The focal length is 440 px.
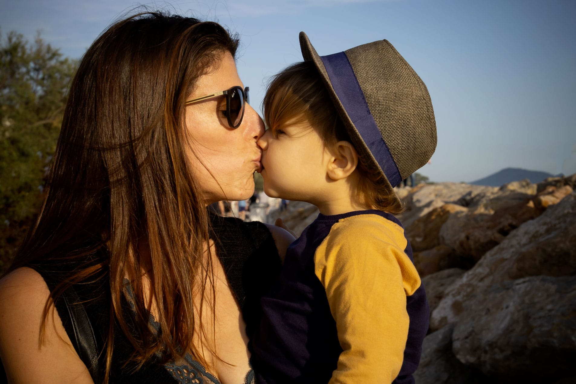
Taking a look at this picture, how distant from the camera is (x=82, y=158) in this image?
1678 millimetres

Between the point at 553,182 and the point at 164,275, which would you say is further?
the point at 553,182

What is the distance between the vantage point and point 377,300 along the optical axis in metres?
1.42

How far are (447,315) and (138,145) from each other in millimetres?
3116

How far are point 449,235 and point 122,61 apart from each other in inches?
187

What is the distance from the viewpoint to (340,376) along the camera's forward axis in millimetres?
1383

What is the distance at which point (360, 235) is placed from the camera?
59.2 inches

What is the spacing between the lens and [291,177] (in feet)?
6.12

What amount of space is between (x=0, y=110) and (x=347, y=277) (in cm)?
1118

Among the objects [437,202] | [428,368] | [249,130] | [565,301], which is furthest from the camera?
[437,202]

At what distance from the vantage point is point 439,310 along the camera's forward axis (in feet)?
12.8

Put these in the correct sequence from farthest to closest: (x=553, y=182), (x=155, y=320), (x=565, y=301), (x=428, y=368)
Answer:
(x=553, y=182), (x=428, y=368), (x=565, y=301), (x=155, y=320)

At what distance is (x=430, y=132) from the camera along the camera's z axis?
5.90 feet

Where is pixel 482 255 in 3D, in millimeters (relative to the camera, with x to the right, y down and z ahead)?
(2146, 697, 4848)

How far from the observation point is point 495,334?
8.57 feet

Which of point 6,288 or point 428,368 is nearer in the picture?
point 6,288

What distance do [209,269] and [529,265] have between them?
2547 mm

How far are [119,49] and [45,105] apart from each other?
632 inches

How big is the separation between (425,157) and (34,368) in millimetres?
1617

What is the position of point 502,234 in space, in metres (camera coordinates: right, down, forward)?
(2.29, 0.45, 4.69)

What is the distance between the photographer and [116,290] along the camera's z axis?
1565mm

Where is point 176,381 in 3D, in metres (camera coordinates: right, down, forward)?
(-0.40, 0.67, 1.56)

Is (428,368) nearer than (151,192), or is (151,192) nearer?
(151,192)
